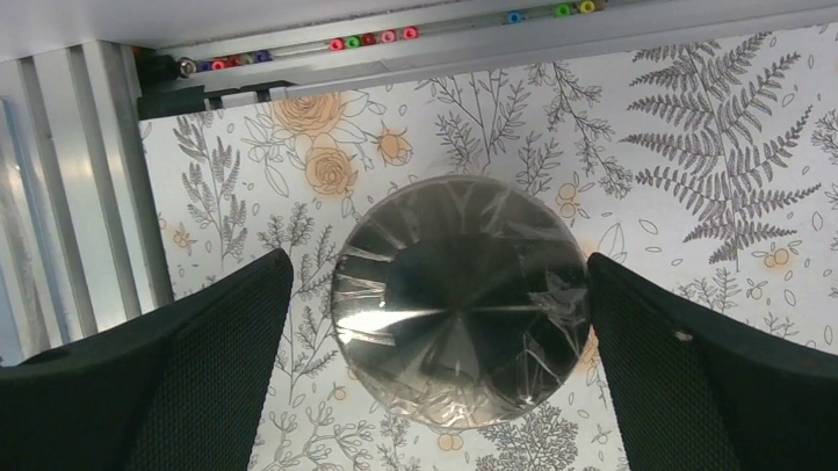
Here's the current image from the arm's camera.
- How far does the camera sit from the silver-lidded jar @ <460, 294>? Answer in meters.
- Approx. 0.127 meters.
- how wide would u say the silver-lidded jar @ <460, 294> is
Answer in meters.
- Approx. 0.066 meters.
